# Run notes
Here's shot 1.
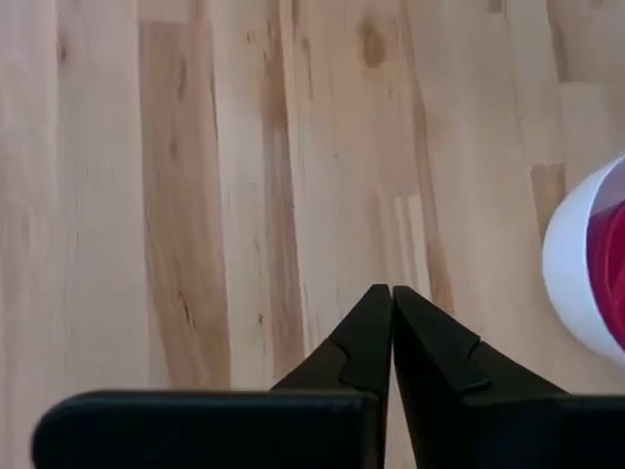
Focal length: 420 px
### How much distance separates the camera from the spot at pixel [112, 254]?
10.0 inches

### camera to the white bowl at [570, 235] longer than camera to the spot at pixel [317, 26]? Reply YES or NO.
NO

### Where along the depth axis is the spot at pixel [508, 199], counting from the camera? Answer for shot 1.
11.8 inches

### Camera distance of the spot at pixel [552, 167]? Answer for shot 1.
12.2 inches

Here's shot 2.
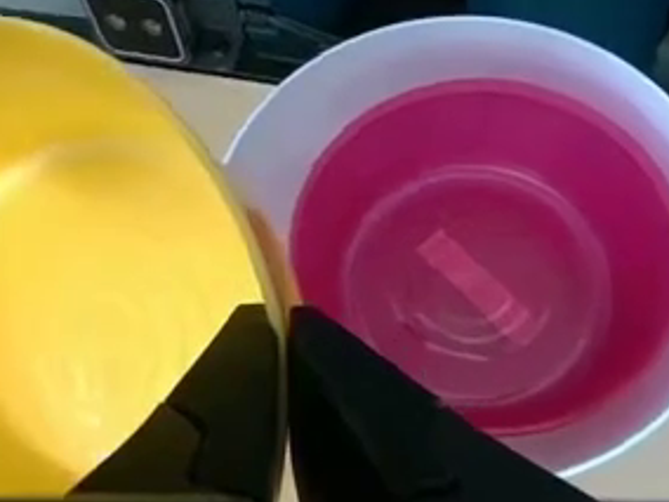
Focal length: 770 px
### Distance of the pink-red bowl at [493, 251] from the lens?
11.5 inches

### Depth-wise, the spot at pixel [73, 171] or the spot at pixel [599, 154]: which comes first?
The spot at pixel [73, 171]

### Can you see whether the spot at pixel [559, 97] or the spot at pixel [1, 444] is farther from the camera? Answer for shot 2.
The spot at pixel [559, 97]

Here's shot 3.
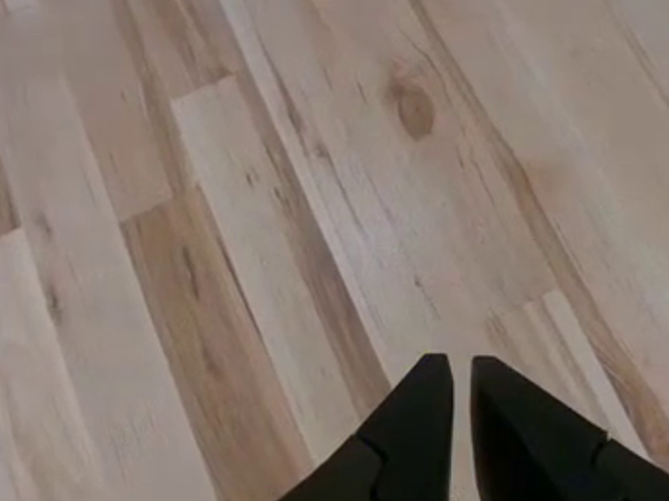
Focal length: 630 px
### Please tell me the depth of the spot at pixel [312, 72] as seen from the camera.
12.9 inches

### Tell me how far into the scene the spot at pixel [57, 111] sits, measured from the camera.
13.5 inches

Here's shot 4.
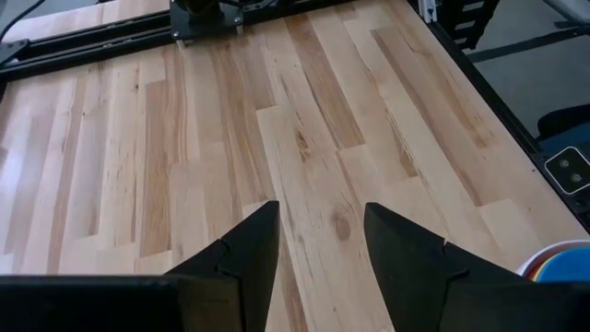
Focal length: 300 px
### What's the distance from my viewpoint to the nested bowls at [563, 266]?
10.0 inches

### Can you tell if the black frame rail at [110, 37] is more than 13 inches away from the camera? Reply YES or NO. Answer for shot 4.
YES

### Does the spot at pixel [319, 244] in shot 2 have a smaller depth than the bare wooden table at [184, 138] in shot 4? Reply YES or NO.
YES

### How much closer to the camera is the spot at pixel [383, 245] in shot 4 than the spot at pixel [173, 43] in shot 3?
10.1 inches

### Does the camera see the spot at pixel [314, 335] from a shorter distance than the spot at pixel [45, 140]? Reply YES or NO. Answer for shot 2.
YES

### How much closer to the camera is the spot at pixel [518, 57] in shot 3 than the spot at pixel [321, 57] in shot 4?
7.0 inches

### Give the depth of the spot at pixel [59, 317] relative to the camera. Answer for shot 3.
12.2 inches

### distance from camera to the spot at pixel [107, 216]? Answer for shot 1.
10.1 inches

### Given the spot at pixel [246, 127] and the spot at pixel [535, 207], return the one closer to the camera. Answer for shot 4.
The spot at pixel [535, 207]

